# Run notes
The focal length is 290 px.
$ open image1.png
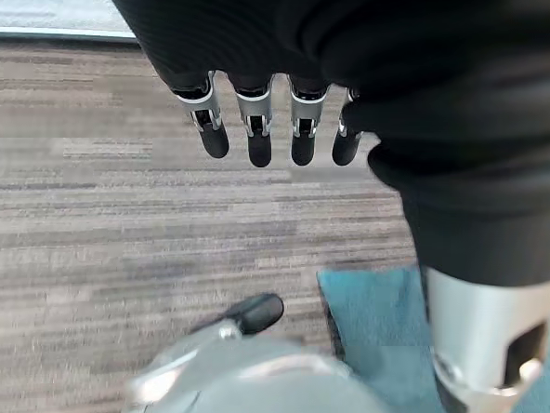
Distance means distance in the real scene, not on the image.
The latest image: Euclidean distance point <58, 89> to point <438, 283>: 764 mm.
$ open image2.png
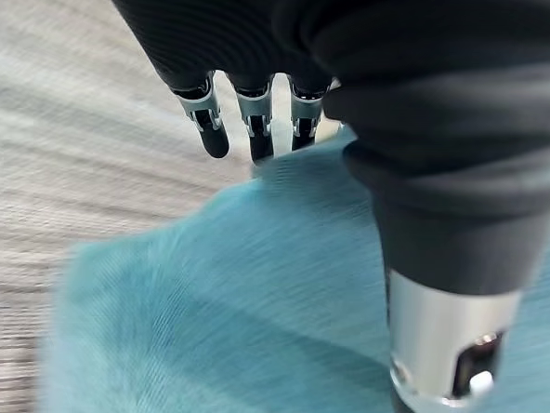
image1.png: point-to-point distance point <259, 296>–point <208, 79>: 470 mm.
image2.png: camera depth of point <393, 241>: 67 mm.
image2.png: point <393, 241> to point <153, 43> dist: 86 mm.
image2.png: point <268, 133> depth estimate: 177 mm.
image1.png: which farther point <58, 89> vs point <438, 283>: Point <58, 89>.
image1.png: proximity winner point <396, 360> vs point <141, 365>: Point <396, 360>.
